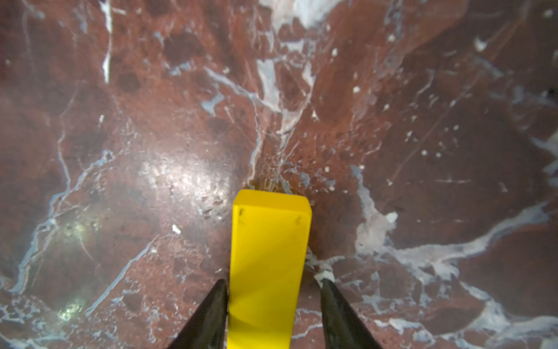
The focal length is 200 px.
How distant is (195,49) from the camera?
7.3cm

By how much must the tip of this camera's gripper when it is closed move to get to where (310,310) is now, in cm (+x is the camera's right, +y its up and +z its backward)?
(1.9, -1.7, -0.9)

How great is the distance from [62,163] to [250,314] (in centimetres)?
10.5

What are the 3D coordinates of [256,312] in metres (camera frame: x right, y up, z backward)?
(-0.007, -0.057, -0.087)

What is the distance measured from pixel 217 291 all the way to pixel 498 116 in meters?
0.13

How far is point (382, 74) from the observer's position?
0.237ft

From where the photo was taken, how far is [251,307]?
0.282ft

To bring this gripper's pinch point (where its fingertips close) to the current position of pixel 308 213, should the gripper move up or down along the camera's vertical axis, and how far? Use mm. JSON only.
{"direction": "up", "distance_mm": 37}

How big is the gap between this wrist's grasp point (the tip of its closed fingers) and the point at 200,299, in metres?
0.04

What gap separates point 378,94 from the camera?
0.07 meters

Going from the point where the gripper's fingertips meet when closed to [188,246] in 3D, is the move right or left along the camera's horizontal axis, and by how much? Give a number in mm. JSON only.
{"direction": "left", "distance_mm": 42}

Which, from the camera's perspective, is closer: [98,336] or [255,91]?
[255,91]

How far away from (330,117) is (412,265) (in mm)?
78

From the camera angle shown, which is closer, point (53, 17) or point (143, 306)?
point (53, 17)

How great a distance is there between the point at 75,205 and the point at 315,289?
12.2 centimetres

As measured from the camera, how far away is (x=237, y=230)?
0.08 m

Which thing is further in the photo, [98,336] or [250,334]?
[98,336]

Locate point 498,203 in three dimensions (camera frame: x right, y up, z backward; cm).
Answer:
(9.7, -1.2, -8.4)

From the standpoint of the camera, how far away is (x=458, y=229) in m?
0.09

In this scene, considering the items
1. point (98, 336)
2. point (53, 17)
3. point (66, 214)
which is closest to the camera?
point (53, 17)

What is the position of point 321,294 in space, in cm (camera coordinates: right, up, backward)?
(2.5, -5.7, -10.0)

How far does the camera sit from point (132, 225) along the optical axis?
9.5 cm

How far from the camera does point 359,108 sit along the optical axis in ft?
0.25

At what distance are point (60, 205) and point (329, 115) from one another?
129 millimetres

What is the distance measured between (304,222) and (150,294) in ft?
0.31

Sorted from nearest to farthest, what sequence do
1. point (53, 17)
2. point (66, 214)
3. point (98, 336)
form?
point (53, 17) → point (66, 214) → point (98, 336)

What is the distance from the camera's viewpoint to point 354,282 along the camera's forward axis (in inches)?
3.88
